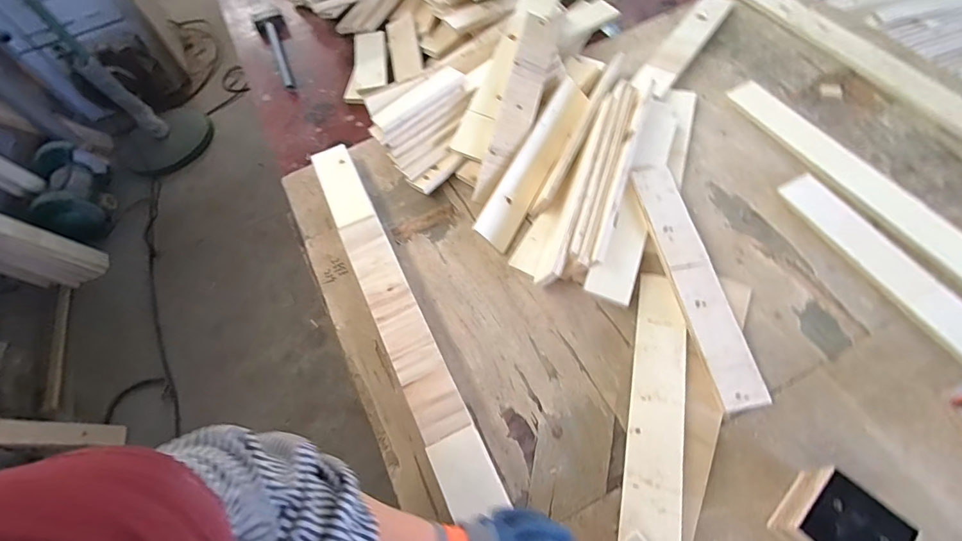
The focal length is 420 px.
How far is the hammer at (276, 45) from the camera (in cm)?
108.7
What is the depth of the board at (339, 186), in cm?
80.9
